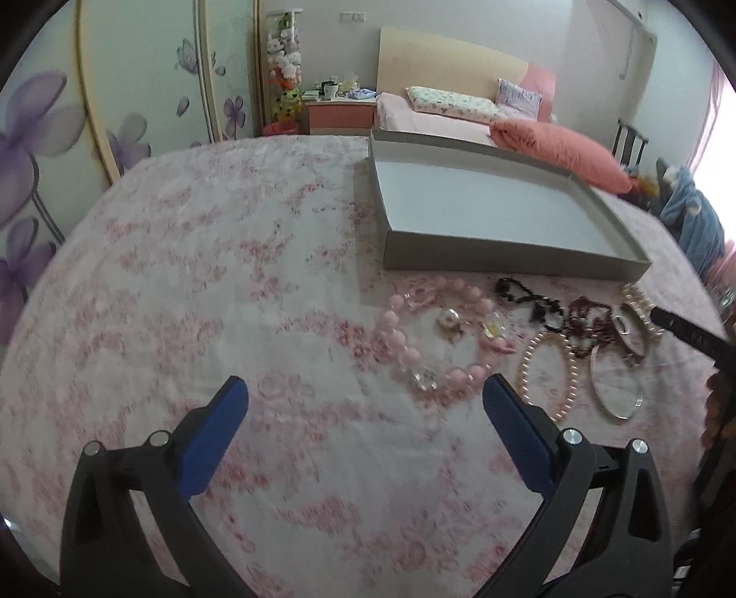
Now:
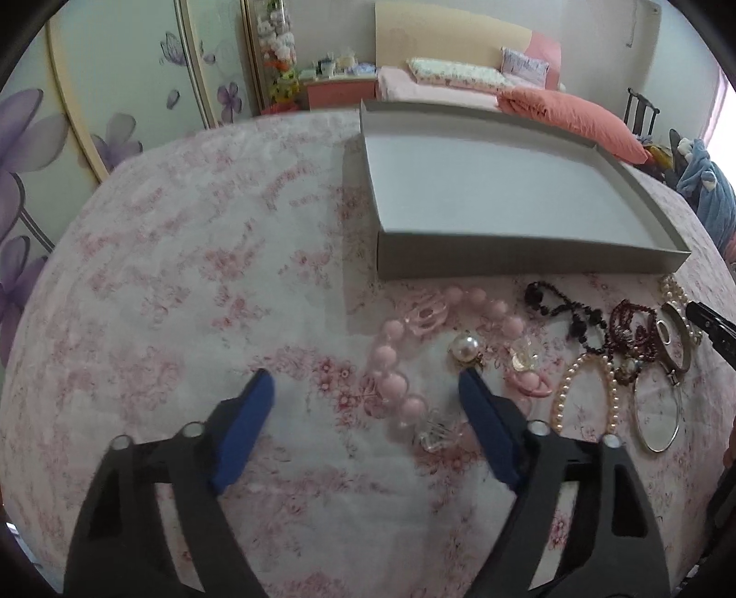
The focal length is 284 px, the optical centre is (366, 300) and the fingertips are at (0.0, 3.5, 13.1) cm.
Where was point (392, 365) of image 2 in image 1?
[395, 325]
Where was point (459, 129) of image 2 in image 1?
[451, 159]
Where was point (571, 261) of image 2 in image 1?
[537, 265]
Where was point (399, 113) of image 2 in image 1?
[403, 144]
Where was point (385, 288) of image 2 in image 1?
[388, 276]
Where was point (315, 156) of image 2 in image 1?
[330, 174]
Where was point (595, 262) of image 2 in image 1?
[559, 267]
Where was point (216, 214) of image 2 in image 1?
[247, 212]
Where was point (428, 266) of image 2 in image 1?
[421, 259]
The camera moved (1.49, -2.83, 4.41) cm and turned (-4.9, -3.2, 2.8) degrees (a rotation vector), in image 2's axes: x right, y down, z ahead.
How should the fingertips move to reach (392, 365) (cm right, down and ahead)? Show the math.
Match in image 1: (395, 325)
Lens distortion: small
Corrected for the turn = (395, 325) rotated by (4.9, 3.2, -2.8) degrees = (412, 299)
Parallax in y = 299 - 365 = -66 px
Pixels from centre = 299 - 300 = -1 px
Depth = (focal length * move down - pixels from centre * move ahead) / parallax = (284 * (-2.83) - (-1) * 4.41) / (-66) = (-803.72 - (-4.41)) / (-66) = -799.31 / (-66) = 12.1 cm
Right of the camera = (x - centre x) * depth / focal length = (392 - 366) * 12.1 / 284 = 1.1 cm
Down from the camera = (y - centre y) * depth / focal length = (365 - 300) * 12.1 / 284 = 2.8 cm
Offset = (right, down, depth) - fingertips = (1.1, 2.8, 12.1) - (0.0, 3.5, 13.1) = (1.1, -0.7, -1.0) cm
Between the fingers? yes
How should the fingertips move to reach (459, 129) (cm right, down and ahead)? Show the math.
Match in image 1: (451, 159)
Lens distortion: too large to triangulate
Depth ≈ 25.0 cm
Right of the camera ≈ 9.9 cm
Down from the camera ≈ -18.2 cm
Offset = (right, down, depth) - fingertips = (9.9, -18.2, 25.0) - (0.0, 3.5, 13.1) = (9.9, -21.7, 11.9) cm
Between the fingers? no
